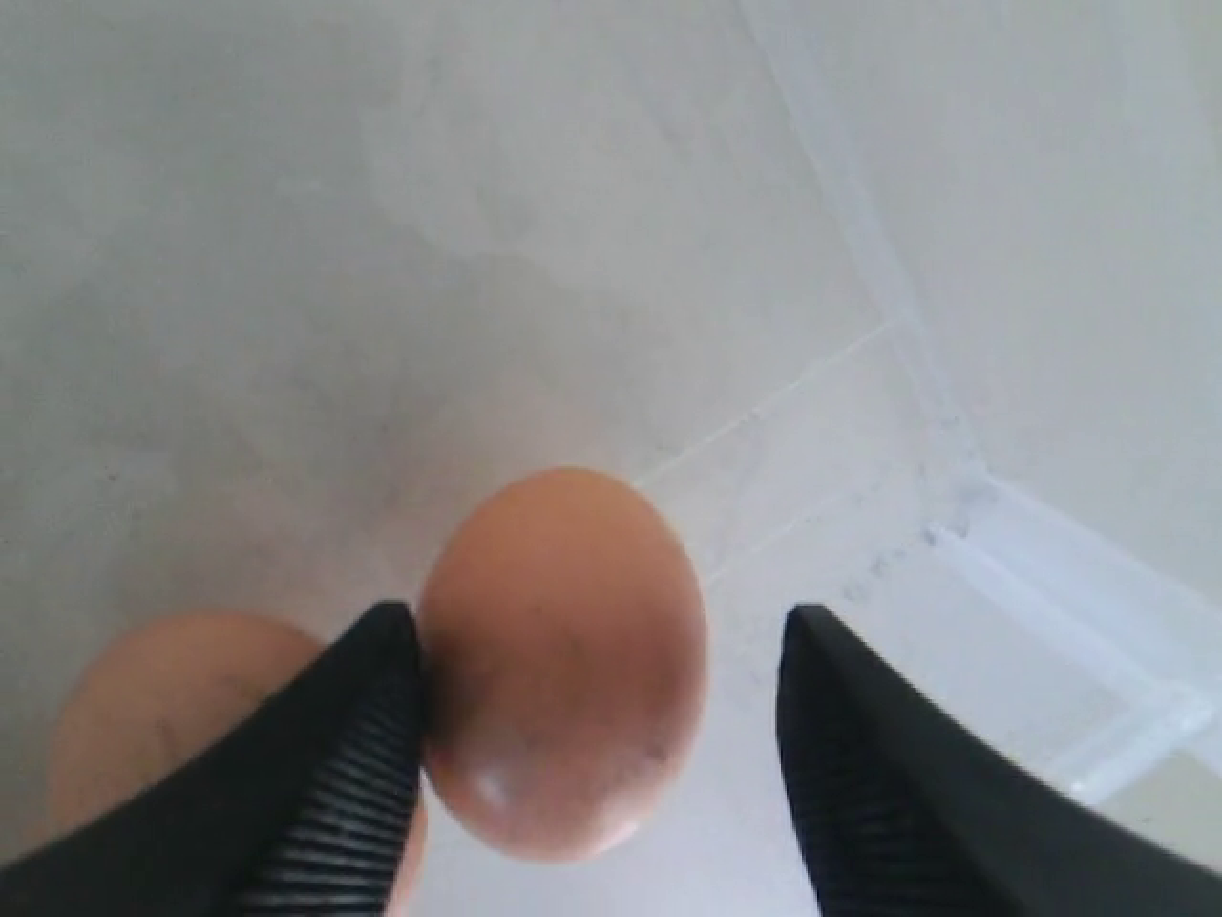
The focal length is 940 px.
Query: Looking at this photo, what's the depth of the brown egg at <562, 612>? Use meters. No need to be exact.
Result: 0.12
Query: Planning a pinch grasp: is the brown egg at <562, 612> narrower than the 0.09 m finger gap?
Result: Yes.
